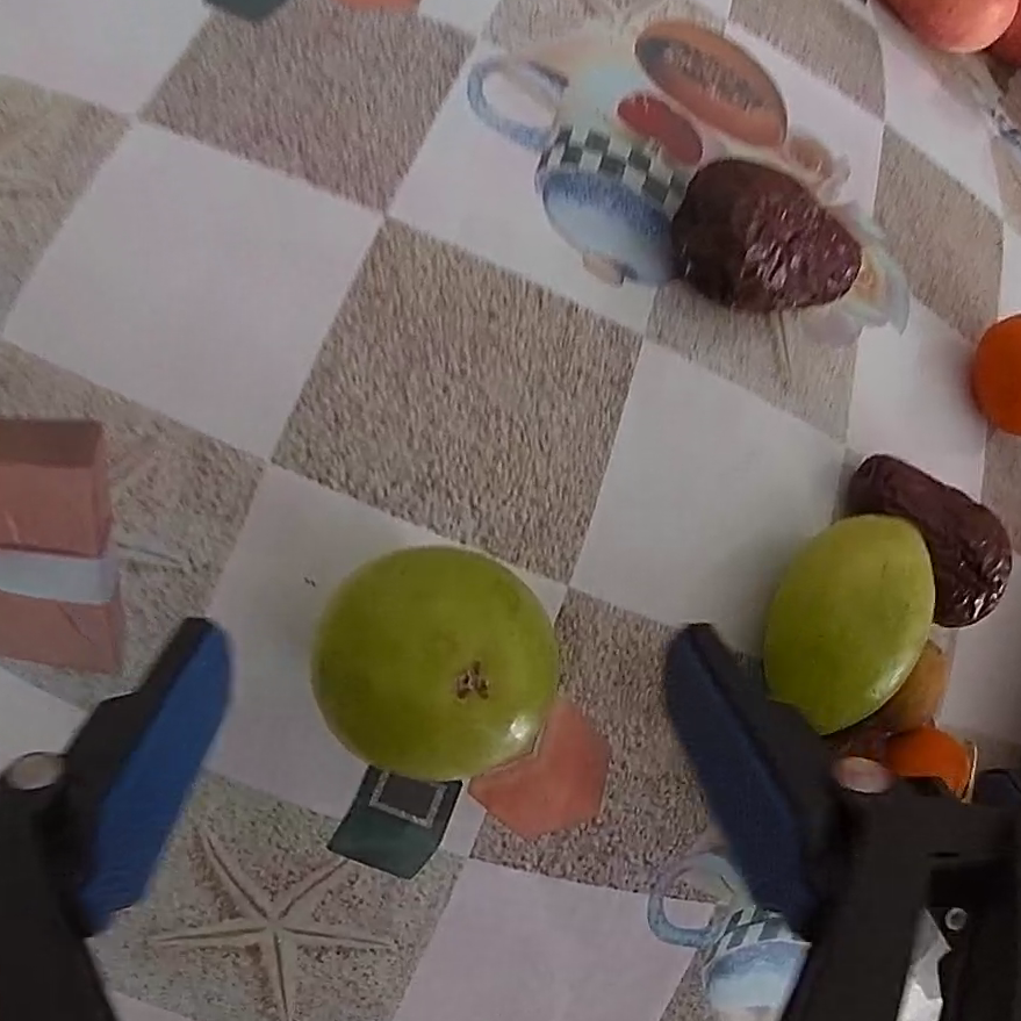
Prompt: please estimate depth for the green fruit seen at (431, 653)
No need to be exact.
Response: It's roughly 9 cm from the lens.

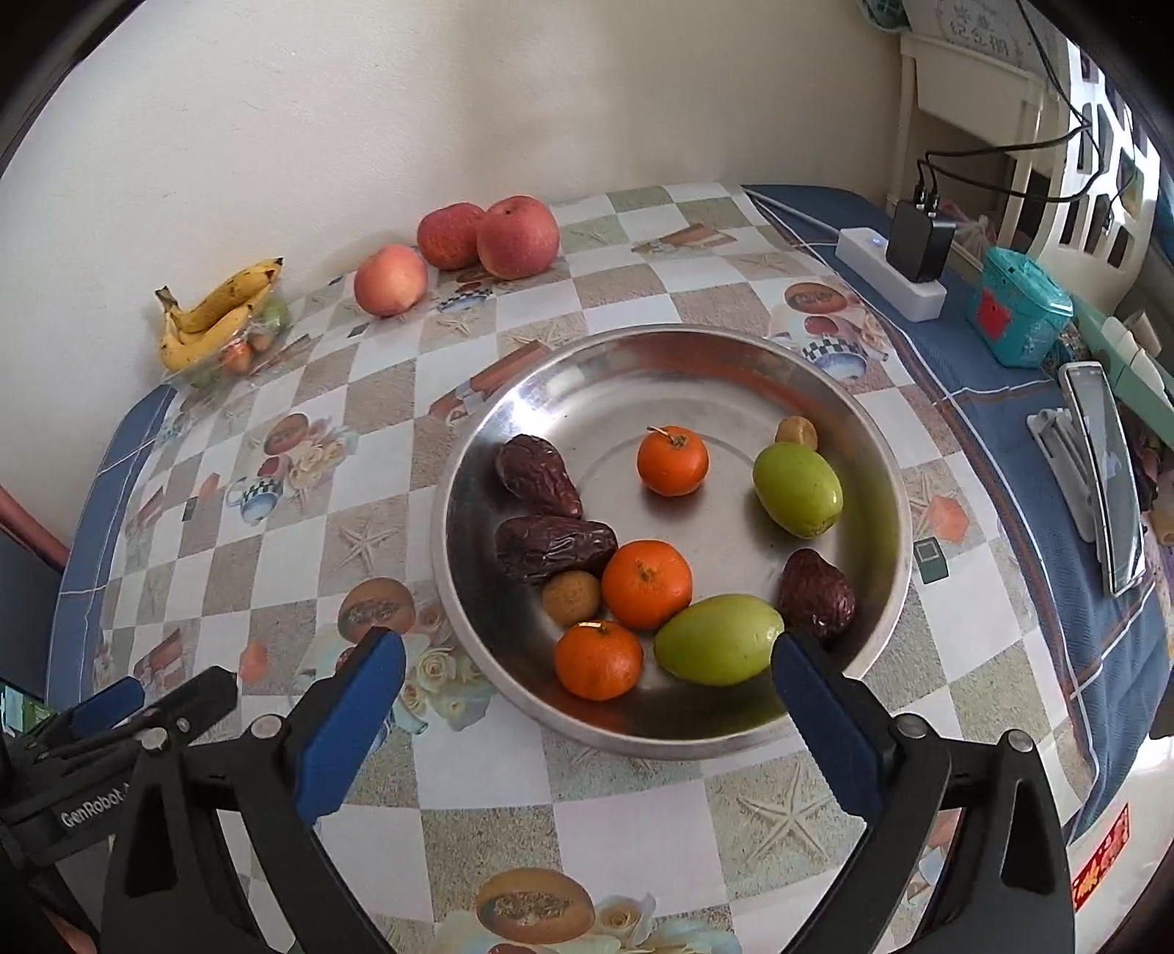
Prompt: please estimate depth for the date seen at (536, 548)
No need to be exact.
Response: It's roughly 19 cm from the lens.

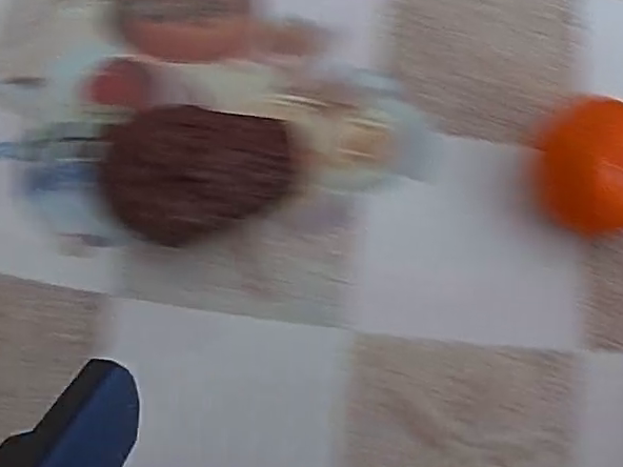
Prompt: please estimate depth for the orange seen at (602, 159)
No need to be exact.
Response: It's roughly 16 cm from the lens.

